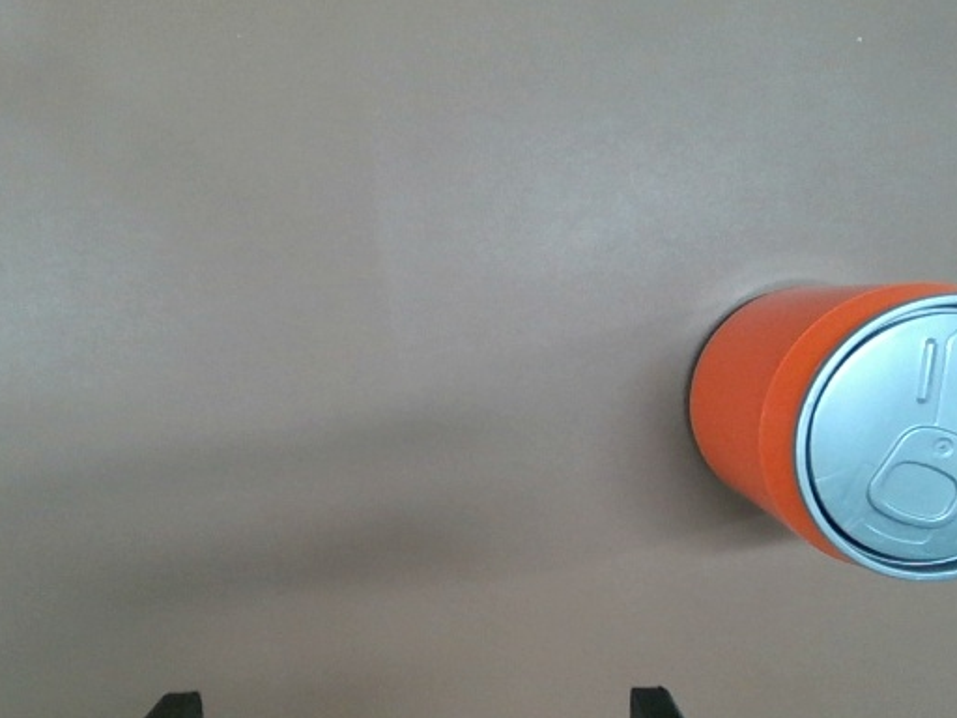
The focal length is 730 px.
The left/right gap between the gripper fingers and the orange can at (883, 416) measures 25.1 centimeters to the right.
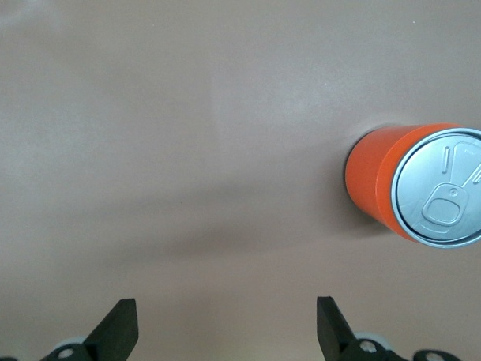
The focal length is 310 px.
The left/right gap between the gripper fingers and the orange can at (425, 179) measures 25.5 centimeters to the right.
